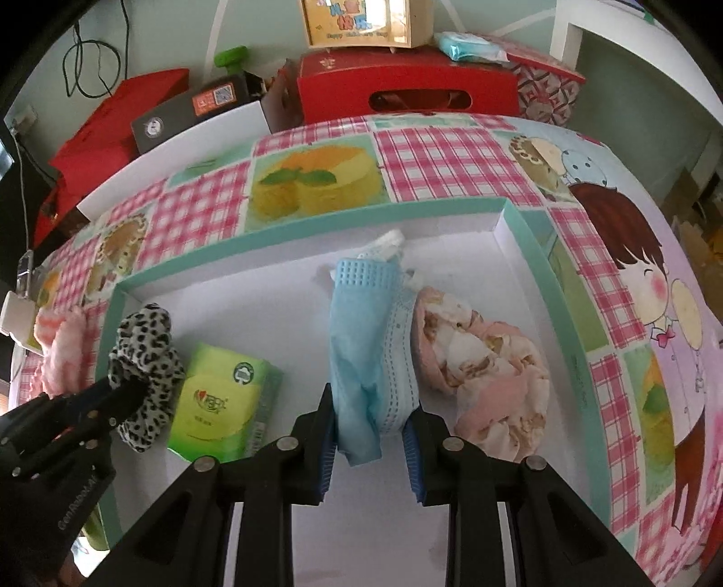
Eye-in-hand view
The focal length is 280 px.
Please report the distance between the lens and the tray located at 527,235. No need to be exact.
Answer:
0.14 meters
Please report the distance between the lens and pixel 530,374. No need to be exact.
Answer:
0.11 meters
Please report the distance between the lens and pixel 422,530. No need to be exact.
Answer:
0.10 meters
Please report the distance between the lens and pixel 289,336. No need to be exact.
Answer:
0.15 meters
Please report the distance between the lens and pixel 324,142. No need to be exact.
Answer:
0.23 meters
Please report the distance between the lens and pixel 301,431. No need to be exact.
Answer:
0.08 meters
